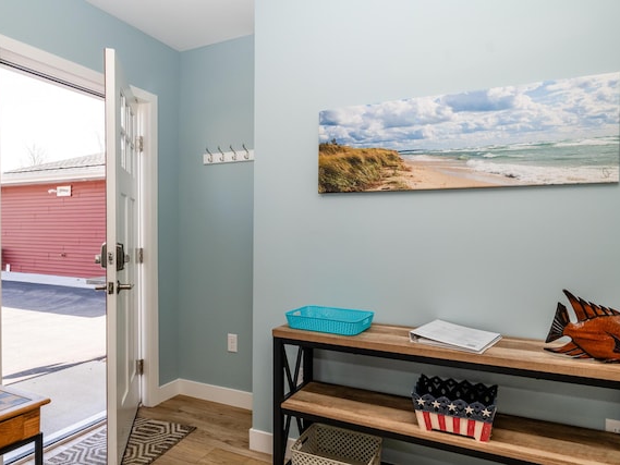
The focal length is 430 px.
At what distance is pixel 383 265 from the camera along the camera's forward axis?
1.99 m

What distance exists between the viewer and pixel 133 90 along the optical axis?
107 inches

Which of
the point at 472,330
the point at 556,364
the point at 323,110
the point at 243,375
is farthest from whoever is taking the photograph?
the point at 243,375

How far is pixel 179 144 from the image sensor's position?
311 centimetres

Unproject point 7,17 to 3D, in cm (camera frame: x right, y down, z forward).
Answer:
(-143, -101, 200)

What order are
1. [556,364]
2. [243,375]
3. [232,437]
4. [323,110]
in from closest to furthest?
[556,364] < [323,110] < [232,437] < [243,375]

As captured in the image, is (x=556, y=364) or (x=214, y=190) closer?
(x=556, y=364)

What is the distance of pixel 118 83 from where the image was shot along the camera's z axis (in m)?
1.93

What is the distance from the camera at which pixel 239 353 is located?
2.91 metres

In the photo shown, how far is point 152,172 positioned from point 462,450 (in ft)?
7.87

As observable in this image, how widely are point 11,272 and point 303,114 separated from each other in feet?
34.5

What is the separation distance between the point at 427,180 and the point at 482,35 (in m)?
0.63

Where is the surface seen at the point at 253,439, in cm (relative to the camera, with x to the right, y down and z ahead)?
(-31, 111, 230)

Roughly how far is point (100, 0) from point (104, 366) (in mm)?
2929

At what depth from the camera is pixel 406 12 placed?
1.92m

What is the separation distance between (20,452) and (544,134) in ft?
9.64

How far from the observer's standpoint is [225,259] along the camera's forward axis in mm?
2945

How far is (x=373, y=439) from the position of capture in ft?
6.46

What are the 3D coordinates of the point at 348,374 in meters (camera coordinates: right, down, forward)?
(0.18, 0.68, 2.06)

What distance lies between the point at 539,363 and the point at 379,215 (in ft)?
2.86

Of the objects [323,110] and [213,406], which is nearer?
[323,110]

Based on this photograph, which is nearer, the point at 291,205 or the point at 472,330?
the point at 472,330

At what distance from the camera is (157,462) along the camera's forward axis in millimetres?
2169
